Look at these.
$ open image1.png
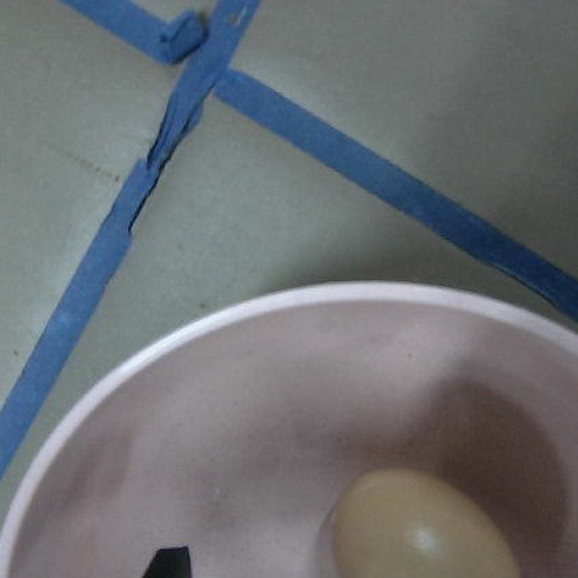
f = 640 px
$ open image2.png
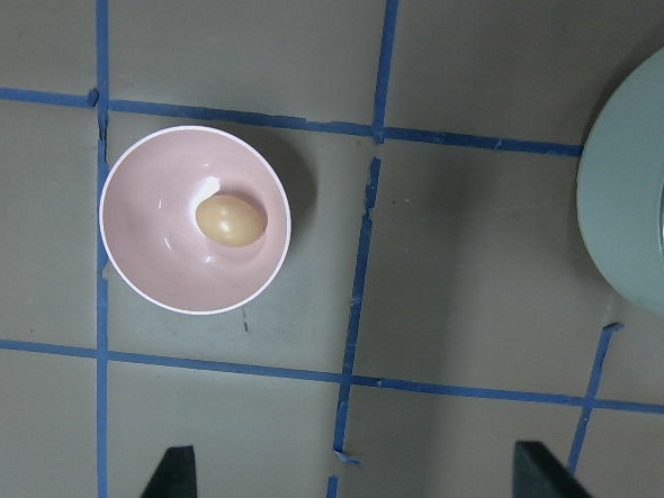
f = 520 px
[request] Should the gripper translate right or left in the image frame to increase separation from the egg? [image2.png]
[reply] Right
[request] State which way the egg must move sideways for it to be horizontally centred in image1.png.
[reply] Left
